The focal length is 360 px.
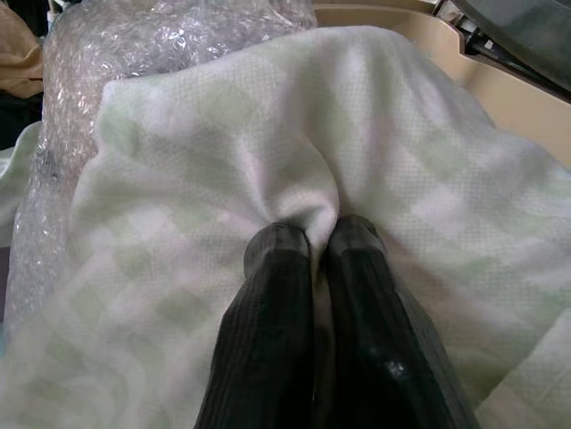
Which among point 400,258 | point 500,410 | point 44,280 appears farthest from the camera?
point 44,280

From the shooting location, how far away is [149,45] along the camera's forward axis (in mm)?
119

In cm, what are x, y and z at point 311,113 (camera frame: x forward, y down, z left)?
(9.1, -2.5, -0.6)

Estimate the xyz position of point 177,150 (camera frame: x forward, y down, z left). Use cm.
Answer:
(8.9, -1.5, 2.8)

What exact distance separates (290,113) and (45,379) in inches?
4.39

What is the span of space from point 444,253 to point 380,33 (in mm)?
62

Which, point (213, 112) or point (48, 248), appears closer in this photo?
point (213, 112)

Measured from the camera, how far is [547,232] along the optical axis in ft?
0.29

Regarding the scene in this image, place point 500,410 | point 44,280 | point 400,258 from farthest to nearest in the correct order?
point 44,280 → point 400,258 → point 500,410

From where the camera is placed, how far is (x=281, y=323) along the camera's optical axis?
0.06 metres

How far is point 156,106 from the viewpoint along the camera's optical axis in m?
0.09

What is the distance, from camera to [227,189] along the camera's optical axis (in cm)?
9.4

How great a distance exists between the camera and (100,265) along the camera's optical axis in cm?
10.7

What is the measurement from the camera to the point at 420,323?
0.06 metres

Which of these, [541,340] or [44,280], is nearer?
[541,340]

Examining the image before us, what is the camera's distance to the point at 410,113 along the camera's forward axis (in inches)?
3.86

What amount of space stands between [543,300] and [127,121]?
0.11 meters

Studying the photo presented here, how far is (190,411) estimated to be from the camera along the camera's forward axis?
9.1 cm

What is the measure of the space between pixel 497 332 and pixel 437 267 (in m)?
0.02

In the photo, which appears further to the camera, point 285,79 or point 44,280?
point 44,280

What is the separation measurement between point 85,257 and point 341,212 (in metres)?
0.08

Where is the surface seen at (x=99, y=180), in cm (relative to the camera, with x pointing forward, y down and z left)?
(10.1, -0.9, 5.4)
